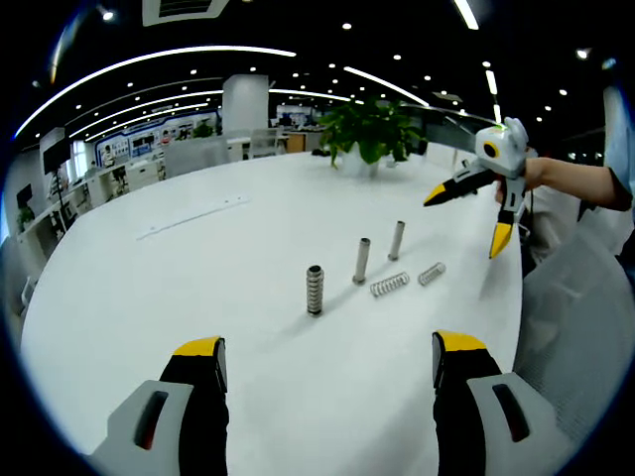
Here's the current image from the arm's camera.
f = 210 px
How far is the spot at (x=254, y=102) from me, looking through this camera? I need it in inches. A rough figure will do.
170 inches
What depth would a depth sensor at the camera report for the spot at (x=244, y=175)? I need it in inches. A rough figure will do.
28 inches
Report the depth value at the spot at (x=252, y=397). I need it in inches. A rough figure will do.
5 inches
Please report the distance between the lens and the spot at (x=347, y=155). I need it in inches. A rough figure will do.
28 inches
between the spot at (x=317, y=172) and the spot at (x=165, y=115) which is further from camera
The spot at (x=165, y=115)
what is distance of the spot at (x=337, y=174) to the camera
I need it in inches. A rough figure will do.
29 inches
